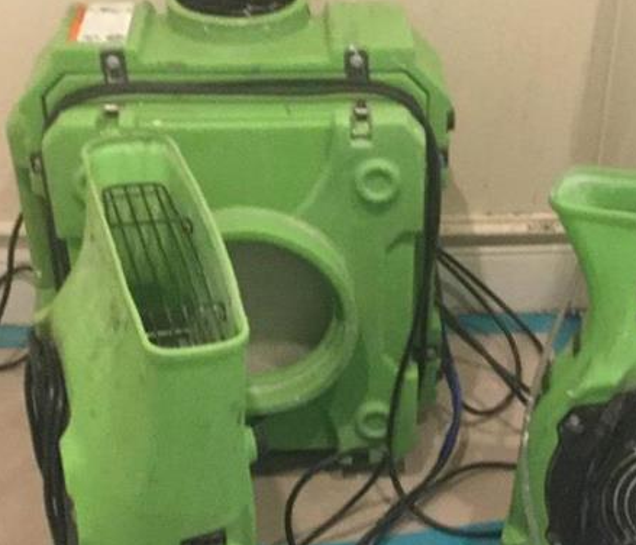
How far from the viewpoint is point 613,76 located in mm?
1588

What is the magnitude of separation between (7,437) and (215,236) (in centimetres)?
66

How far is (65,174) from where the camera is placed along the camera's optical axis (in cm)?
124

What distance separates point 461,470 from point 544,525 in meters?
0.32

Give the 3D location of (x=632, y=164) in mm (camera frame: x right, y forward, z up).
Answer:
(415, 1535, 143)

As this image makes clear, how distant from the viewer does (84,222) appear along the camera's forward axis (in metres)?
1.24

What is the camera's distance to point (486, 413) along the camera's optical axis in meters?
1.56

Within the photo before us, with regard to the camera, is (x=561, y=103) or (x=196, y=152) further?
(x=561, y=103)

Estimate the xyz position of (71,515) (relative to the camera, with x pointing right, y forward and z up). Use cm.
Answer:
(-22, 106, -22)

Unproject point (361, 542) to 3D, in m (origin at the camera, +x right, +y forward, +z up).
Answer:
(0.05, 1.34, -0.31)

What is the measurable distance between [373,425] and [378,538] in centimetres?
13

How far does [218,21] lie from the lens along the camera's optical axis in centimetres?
128

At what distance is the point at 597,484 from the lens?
1103 millimetres

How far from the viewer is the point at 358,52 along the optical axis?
125 centimetres

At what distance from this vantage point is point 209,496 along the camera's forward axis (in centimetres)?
99

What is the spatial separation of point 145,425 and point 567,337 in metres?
0.91

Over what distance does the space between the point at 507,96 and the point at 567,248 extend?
25 cm

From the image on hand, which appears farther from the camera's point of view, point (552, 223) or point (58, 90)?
point (552, 223)

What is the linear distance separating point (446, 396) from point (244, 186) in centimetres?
50

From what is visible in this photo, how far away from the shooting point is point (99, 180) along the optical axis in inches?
44.5

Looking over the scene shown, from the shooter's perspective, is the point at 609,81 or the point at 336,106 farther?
the point at 609,81
